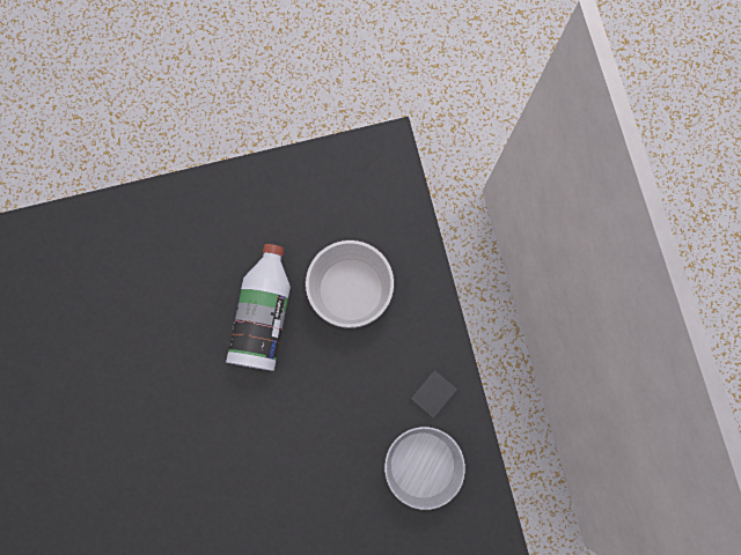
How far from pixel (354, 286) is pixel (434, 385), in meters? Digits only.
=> 0.192
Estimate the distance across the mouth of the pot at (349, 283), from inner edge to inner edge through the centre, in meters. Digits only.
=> 0.118
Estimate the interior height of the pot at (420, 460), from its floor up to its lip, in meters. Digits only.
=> 0.048
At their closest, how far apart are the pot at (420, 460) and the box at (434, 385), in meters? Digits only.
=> 0.021
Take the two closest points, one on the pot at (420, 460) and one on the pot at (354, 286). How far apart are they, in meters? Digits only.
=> 0.161
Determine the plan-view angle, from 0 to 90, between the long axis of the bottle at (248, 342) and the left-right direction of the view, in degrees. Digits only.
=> 80
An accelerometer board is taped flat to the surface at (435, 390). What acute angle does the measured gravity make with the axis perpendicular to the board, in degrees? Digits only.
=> 0
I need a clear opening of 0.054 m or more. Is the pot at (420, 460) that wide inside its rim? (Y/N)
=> Y
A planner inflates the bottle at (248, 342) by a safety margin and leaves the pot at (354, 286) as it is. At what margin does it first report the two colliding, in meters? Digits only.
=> 0.028
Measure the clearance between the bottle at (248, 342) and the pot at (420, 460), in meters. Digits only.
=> 0.201
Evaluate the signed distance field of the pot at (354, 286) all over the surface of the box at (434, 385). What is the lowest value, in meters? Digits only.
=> 0.116
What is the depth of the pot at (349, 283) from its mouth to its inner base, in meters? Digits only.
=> 0.059
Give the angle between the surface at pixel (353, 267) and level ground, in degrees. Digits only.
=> 0
